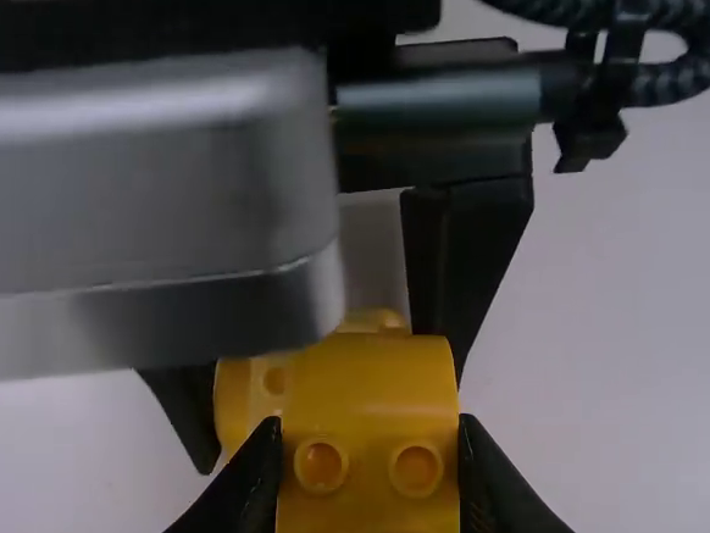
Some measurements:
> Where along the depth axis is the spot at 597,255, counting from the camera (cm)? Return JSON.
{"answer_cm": 17.2}
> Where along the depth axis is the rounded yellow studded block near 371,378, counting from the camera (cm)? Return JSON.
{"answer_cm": 8.9}
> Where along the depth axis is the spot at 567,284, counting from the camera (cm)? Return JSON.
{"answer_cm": 16.9}
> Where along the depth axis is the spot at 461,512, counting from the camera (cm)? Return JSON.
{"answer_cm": 7.9}
